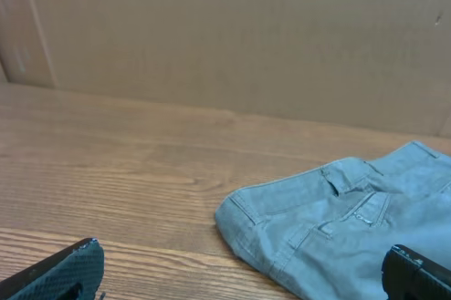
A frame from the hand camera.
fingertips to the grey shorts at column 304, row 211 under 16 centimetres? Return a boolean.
false
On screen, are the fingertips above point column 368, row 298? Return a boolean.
true
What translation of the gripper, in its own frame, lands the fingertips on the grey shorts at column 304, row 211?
right by 6.8 centimetres / down by 14.2 centimetres / forward by 20.9 centimetres
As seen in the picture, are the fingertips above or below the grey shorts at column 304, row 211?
below
